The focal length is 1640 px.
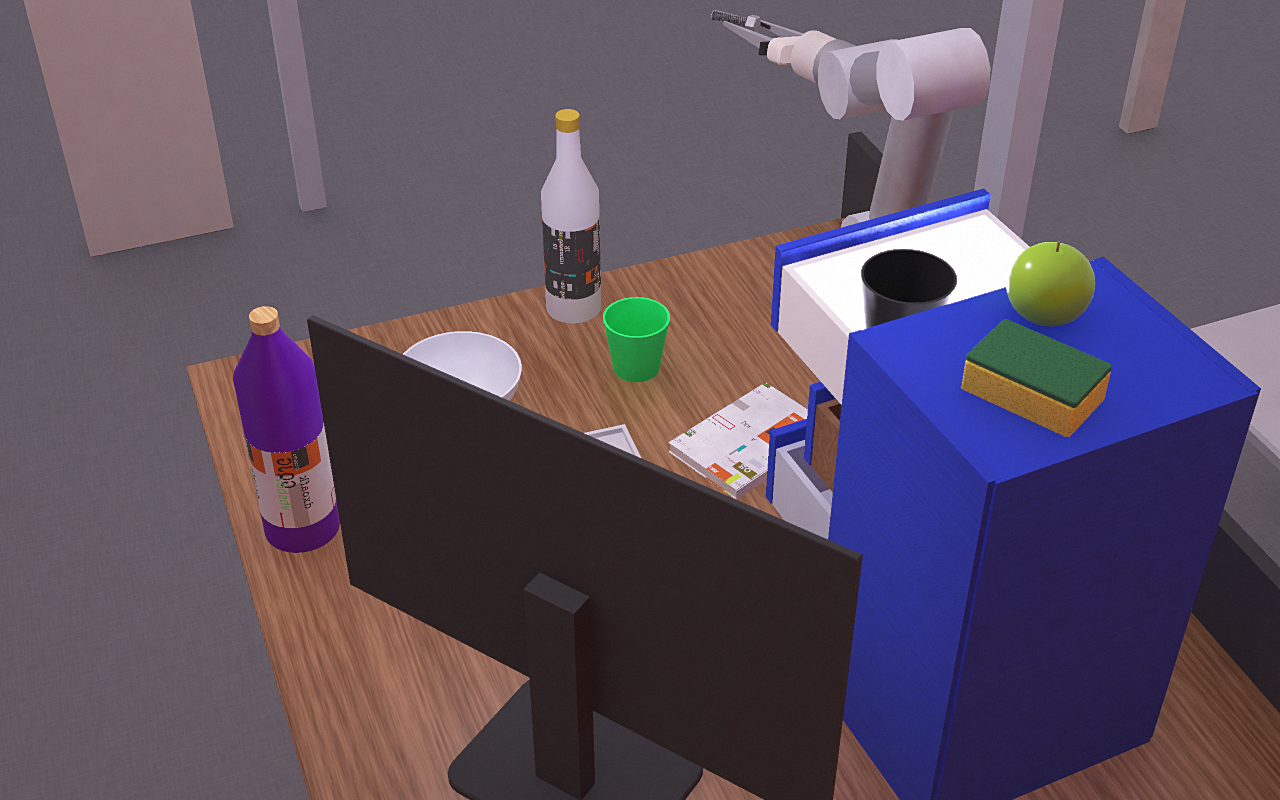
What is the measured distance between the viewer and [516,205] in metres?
3.849

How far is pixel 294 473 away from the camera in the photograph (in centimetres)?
182.6

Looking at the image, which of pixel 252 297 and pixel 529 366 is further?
pixel 252 297

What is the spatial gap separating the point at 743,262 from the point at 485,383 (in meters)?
0.448

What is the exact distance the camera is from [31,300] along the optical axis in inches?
140.29

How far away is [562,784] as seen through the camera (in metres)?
1.626

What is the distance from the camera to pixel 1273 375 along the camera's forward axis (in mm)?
2631

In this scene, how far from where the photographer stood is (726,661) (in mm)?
1408

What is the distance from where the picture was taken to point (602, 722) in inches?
66.90

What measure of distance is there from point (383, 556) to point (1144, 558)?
0.724 meters

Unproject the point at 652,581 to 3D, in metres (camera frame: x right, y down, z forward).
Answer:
(0.011, 0.155, 1.405)

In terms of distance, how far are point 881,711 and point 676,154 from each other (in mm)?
2575

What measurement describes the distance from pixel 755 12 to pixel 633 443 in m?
2.831

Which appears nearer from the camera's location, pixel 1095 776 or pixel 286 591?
pixel 1095 776

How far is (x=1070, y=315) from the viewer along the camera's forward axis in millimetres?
1434

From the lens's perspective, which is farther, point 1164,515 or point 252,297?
point 252,297

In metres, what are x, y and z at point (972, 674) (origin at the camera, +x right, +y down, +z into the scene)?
(0.296, 0.244, 1.463)

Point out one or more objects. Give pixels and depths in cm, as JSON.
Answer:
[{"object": "monitor", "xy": [588, 591], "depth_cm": 146.6}, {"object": "bottle", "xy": [285, 438], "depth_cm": 179.2}]
